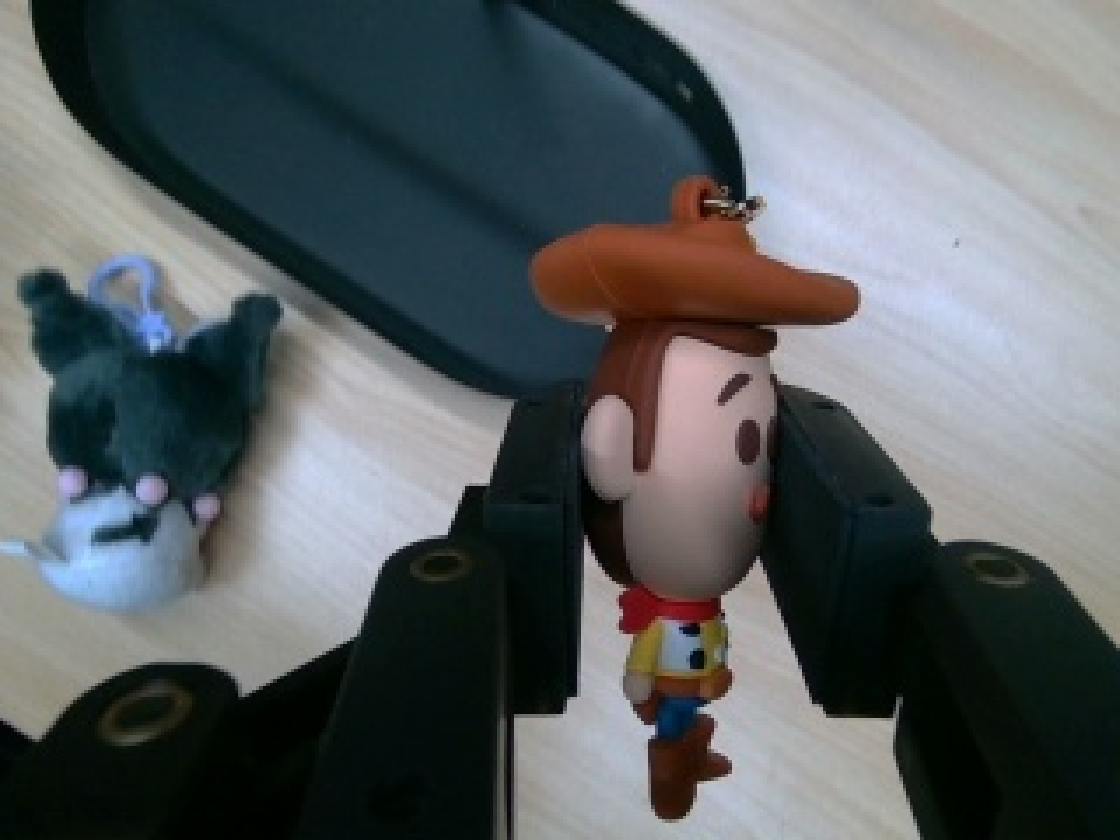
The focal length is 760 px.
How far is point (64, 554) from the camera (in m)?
0.268
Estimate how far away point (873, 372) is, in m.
0.314
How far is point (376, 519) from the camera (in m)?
0.319
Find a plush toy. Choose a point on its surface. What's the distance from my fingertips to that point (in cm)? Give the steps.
Where the fingertips would meet: pixel (671, 464), depth ≈ 11.2 cm
Plush toy: pixel (155, 397), depth ≈ 27.4 cm
Forward = object depth - fingertip depth = 27.4 - 11.2 = 16.2 cm
Right of the fingertips ≈ -17.4 cm
Down from the fingertips ≈ -1.5 cm
Total distance = sqrt(forward^2 + right^2 + down^2) = sqrt(16.2^2 + (-17.4)^2 + (-1.5)^2) = 23.8 cm
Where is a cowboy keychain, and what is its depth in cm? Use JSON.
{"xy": [677, 285], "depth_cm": 8.7}
